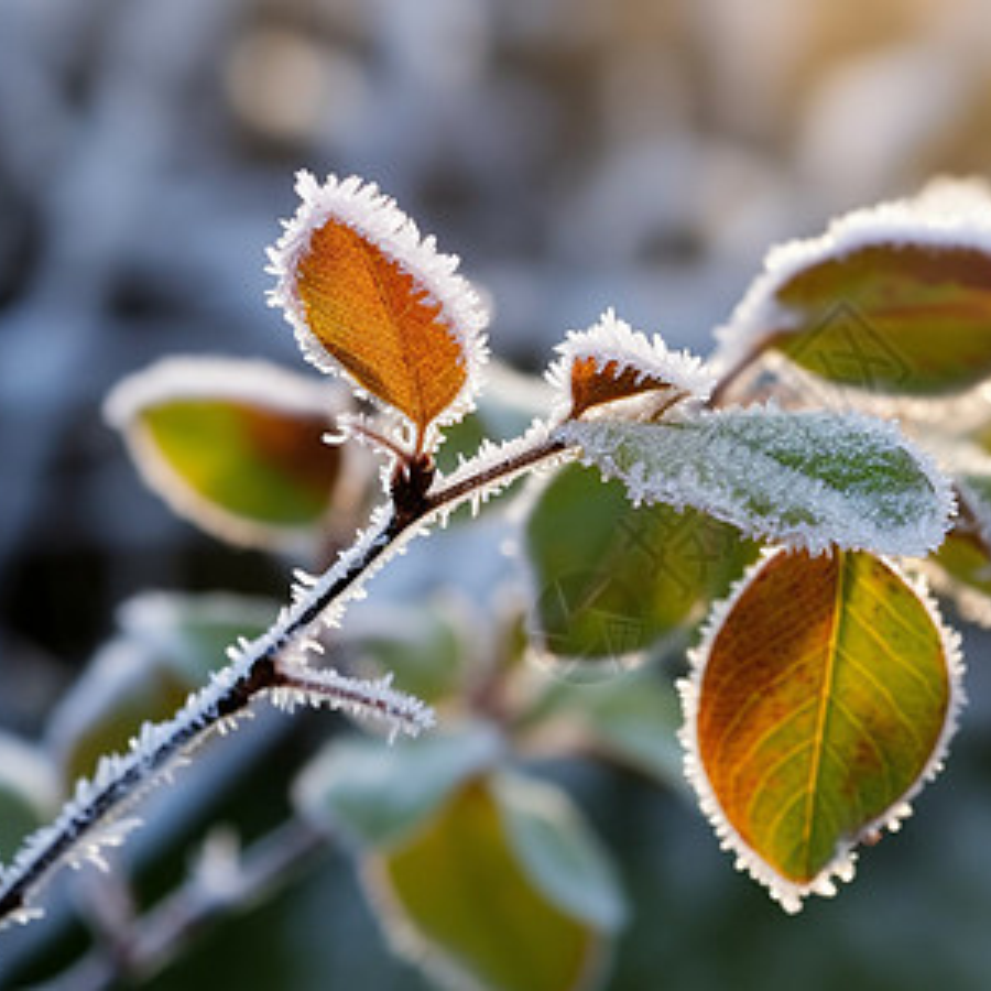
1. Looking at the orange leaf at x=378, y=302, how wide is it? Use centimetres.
1.3 centimetres.
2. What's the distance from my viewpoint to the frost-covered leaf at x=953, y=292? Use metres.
0.231 metres.
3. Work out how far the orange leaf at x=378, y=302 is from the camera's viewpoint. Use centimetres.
19.9 centimetres.
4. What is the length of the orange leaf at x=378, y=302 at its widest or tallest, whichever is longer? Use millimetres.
22 millimetres.
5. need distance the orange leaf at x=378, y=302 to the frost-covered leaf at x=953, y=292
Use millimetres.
57 millimetres.
